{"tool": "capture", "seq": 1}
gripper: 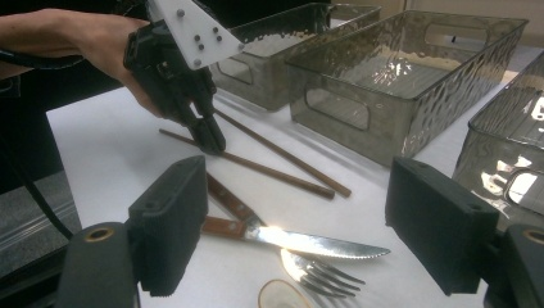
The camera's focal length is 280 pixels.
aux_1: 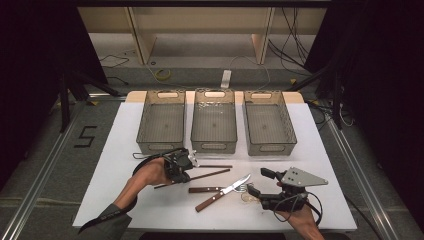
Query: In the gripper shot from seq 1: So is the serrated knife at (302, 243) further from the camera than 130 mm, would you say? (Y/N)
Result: Y
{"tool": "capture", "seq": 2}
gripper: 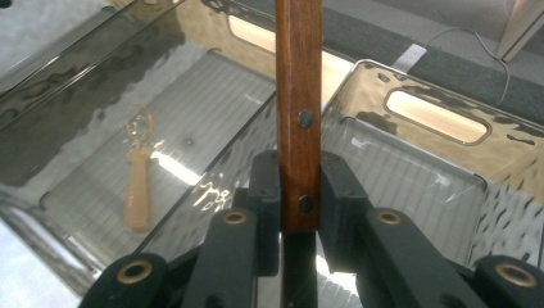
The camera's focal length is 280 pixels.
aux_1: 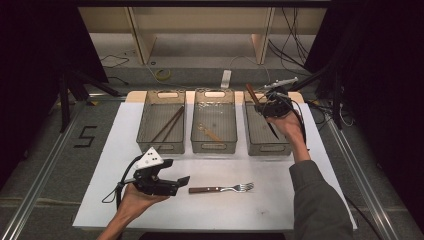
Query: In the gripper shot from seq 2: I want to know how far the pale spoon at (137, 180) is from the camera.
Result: 261 mm
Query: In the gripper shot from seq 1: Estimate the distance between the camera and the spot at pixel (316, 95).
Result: 302 mm
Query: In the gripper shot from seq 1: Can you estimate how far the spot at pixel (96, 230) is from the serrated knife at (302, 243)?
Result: 171 mm
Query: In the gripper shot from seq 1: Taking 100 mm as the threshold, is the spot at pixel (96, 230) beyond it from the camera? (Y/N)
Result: N
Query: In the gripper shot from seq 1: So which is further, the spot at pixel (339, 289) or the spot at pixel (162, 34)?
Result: The spot at pixel (162, 34)
